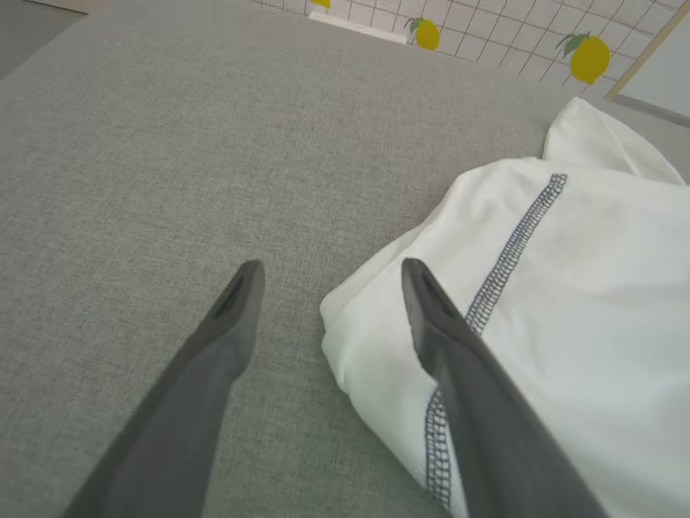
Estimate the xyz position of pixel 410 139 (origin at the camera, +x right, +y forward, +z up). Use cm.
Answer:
(4.4, 24.4, 8.2)

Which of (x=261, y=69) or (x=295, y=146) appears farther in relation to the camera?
(x=261, y=69)

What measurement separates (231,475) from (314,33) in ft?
1.099

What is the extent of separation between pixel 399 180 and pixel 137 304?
160 mm

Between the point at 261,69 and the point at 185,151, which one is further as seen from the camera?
the point at 261,69

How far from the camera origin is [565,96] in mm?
325

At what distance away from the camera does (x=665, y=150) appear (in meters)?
0.312

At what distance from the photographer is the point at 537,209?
204mm

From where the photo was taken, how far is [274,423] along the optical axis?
0.472 ft

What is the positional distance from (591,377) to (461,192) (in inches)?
4.32

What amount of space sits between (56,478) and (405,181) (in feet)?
0.711

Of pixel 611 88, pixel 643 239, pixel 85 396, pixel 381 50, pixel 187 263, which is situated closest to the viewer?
pixel 85 396

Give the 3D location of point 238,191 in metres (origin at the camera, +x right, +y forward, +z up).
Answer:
(-0.061, 0.197, 0.039)

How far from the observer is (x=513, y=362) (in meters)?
0.155

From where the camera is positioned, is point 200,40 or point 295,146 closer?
point 295,146

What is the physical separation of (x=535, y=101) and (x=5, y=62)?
3.642 ft

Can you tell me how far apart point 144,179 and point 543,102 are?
0.321m

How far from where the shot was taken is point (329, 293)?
17.2cm

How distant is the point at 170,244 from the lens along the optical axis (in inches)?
6.83

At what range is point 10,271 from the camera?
153mm

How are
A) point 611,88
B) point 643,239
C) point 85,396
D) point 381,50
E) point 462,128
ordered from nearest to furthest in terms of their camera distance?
point 85,396, point 643,239, point 462,128, point 381,50, point 611,88

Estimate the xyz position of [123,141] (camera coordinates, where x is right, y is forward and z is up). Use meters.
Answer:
(-0.136, 0.204, 0.072)

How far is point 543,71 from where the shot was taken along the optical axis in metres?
0.787
